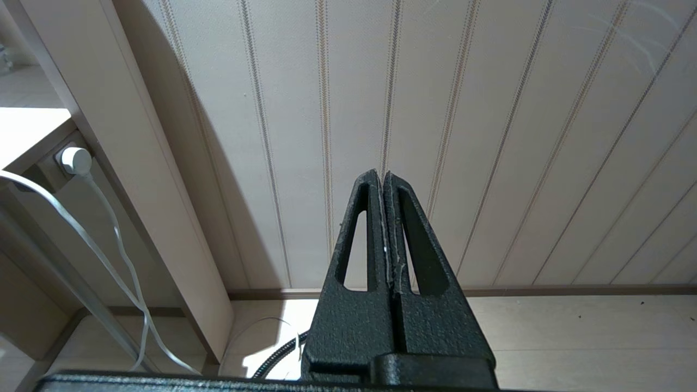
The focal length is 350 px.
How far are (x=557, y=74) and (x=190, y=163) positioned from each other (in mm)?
730

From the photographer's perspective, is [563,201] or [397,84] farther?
[563,201]

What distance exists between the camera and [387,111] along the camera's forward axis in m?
0.659

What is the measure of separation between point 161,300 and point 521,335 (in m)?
1.016

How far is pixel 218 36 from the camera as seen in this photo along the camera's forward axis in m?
0.579

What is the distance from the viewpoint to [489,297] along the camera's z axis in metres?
1.009

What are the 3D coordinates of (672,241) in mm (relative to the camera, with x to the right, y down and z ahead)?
(804, 111, 863)

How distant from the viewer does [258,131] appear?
699 mm

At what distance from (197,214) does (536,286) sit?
93.9 cm

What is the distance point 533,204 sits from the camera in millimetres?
791

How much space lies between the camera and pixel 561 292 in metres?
1.000

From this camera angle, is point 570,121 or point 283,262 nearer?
point 570,121

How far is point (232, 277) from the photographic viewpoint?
1022 mm

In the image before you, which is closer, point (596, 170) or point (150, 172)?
point (150, 172)

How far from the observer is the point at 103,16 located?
491mm

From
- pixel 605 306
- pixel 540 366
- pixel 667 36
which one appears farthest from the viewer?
pixel 605 306

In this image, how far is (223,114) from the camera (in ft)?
2.215

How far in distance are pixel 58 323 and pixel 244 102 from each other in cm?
85.0

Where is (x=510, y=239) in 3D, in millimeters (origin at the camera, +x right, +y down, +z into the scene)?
(399, 106, 869)

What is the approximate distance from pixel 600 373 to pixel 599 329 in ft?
0.395

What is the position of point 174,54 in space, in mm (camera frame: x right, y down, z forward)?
(-303, -246, 600)

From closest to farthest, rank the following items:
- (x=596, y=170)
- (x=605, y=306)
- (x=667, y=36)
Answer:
1. (x=667, y=36)
2. (x=596, y=170)
3. (x=605, y=306)

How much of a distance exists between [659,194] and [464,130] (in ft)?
1.591
